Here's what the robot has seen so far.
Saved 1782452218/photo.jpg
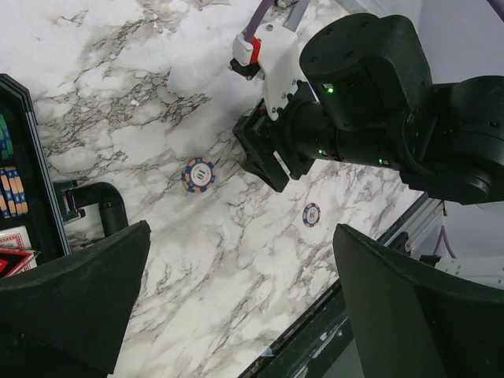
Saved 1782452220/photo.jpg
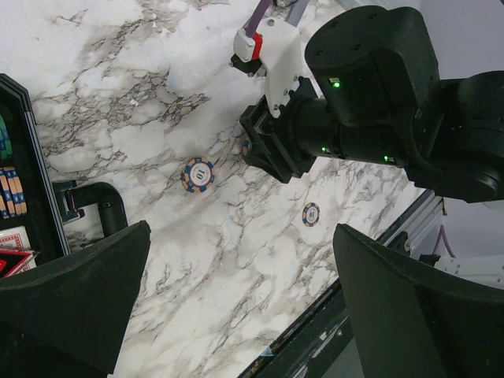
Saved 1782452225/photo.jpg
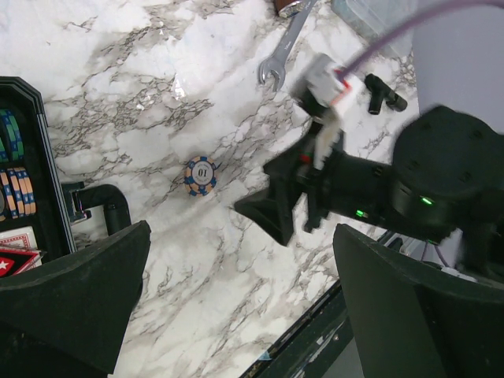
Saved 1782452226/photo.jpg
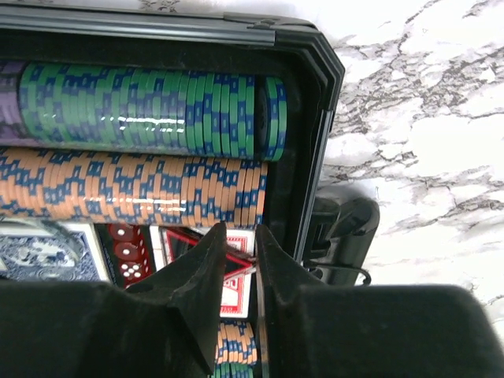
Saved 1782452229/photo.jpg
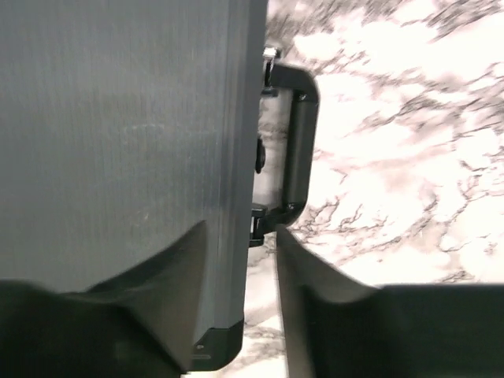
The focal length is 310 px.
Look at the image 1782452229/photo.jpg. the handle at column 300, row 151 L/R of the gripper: right
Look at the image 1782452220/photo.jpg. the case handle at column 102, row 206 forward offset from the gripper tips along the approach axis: 10 centimeters
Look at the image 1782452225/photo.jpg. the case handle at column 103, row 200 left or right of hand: left
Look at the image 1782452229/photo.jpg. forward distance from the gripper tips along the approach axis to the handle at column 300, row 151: 11 centimeters
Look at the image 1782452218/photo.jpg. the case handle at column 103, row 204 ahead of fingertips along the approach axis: 10 centimeters
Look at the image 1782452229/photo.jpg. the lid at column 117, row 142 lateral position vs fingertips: left: 7 centimeters
